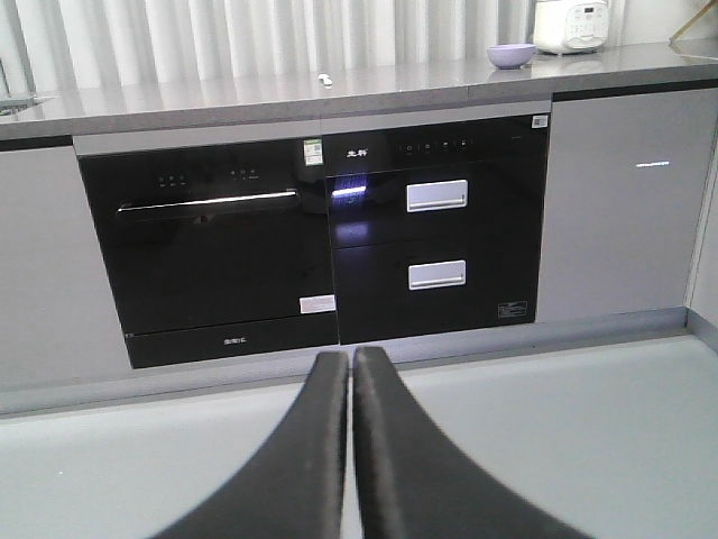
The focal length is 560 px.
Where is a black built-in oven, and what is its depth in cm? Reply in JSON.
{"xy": [213, 233], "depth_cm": 144.6}
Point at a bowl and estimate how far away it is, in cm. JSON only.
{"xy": [507, 56], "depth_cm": 154.2}
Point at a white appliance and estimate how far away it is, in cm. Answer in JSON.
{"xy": [567, 25], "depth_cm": 174.1}
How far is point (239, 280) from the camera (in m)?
1.511
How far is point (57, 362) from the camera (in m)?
1.548
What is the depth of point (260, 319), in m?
1.571
